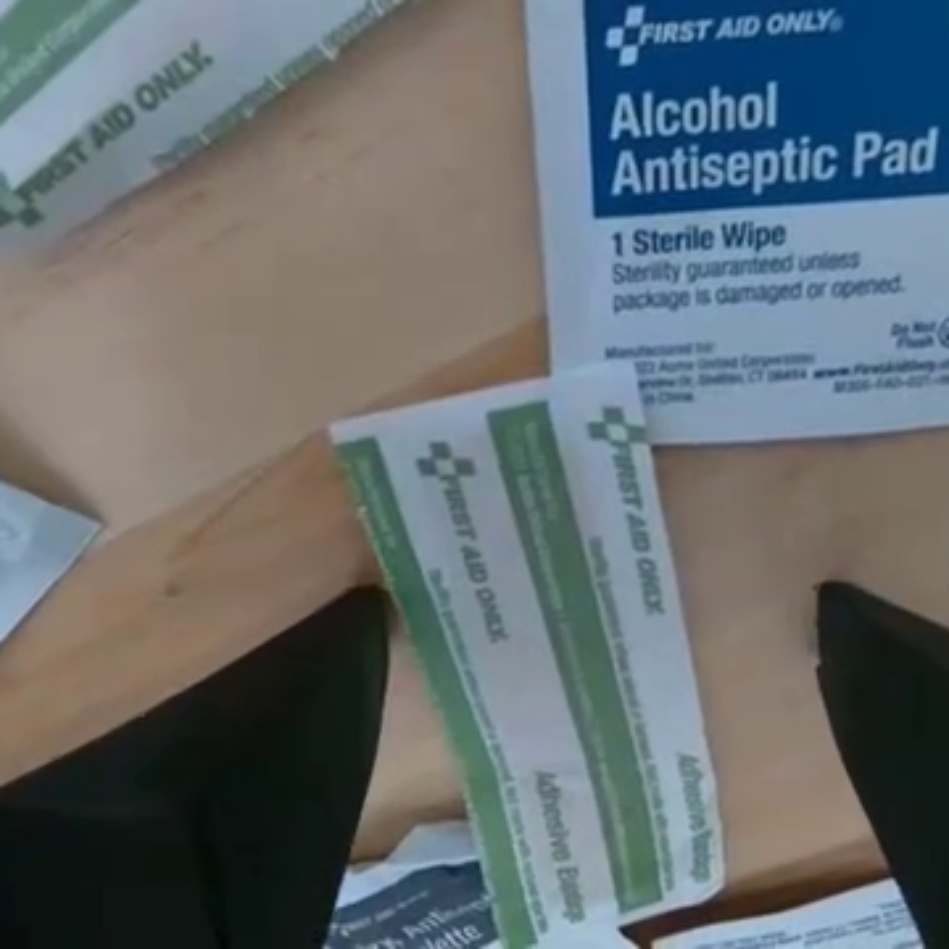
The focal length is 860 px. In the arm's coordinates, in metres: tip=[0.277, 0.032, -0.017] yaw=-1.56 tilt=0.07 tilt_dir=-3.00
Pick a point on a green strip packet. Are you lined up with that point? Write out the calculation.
Green strip packet: at (552, 620)
Going straight down, the gripper lands at: (610, 631)
Error right in the image ≈ -0.008 m
Error up in the image ≈ 0.002 m
Image right, in the arm's axes = (cos(yaw), sin(yaw)) = (cos(-1.56), sin(-1.56)) = (0.011, -1.000)
Image up, in the arm's axes = (-sin(yaw), cos(yaw)) = (1.000, 0.011)
Move = error right × image right + error up × image up = -0.008 × (0.011, -1.000) + 0.002 × (1.000, 0.011) = (0.002, 0.008) m
New position = tip + move = (0.277, 0.032) + (0.002, 0.008) = (0.279, 0.040) m
Distance to move = √(0.002² + 0.008²) = 0.008 m
Lined up (within 0.02 m)? 0.008 < 0.02, so yes
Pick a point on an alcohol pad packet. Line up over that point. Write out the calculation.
Alcohol pad packet: at (802, 196)
Going straight down, the gripper lands at: (610, 631)
Error right in the image ≈ 0.017 m
Error up in the image ≈ 0.053 m
Image right, in the arm's axes = (cos(yaw), sin(yaw)) = (cos(-1.56), sin(-1.56)) = (0.011, -1.000)
Image up, in the arm's axes = (-sin(yaw), cos(yaw)) = (1.000, 0.011)
Move = error right × image right + error up × image up = 0.017 × (0.011, -1.000) + 0.053 × (1.000, 0.011) = (0.053, -0.016) m
New position = tip + move = (0.277, 0.032) + (0.053, -0.016) = (0.330, 0.016) m
Distance to move = √(0.053² + (-0.016)²) = 0.055 m
Lined up already (within 0.02 m)? 0.055 ≥ 0.02, so no
